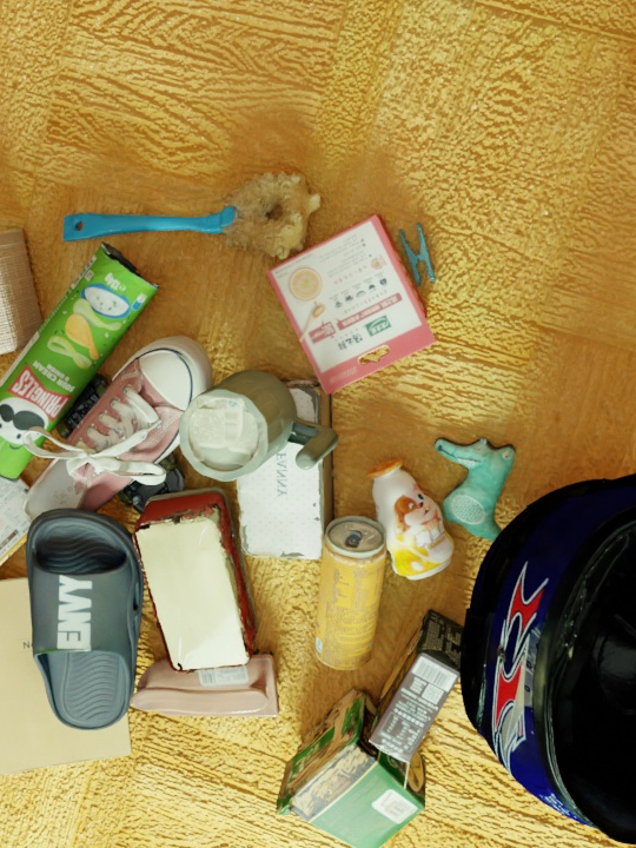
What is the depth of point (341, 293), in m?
0.962
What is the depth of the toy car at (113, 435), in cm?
105.7
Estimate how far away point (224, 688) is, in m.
1.040
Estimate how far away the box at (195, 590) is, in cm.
102.9
